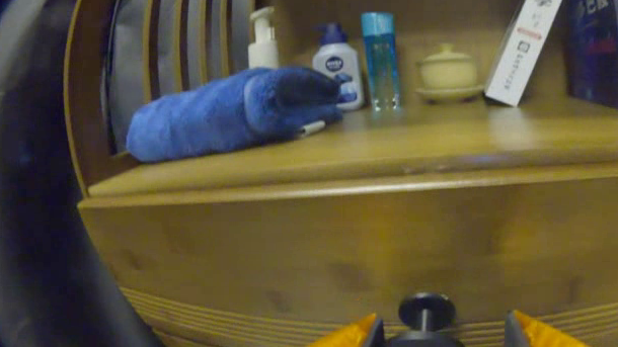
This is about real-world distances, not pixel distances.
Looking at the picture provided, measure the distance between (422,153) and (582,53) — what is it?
32.1 centimetres

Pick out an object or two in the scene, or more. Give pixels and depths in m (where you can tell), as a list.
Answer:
- pump bottle (262,39): 0.427 m
- knob (427,338): 0.104 m
- clear blue bottle (381,60)
- drawer (440,242): 0.131 m
- small white bottle (338,68): 0.410 m
- small lidded cup (449,71): 0.330 m

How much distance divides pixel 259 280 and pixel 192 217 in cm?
5.4

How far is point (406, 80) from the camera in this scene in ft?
1.461

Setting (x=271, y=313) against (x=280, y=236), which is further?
(x=271, y=313)

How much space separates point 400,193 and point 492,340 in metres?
0.103

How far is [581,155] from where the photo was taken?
10.3 cm

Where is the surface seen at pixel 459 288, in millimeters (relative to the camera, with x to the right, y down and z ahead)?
(66, 62, 134)

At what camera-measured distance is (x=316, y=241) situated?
153 mm

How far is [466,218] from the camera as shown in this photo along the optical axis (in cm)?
12.4

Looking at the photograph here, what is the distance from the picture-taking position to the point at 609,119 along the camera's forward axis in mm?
152

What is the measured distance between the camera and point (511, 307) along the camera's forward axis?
127 millimetres

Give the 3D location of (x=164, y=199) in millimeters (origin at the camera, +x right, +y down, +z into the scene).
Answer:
(-92, 16, 192)

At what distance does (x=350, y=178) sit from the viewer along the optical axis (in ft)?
0.471

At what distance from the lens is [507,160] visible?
4.59 inches

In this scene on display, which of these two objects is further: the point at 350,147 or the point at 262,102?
the point at 262,102

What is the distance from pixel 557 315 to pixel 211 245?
193 mm

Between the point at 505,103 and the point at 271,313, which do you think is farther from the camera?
the point at 505,103
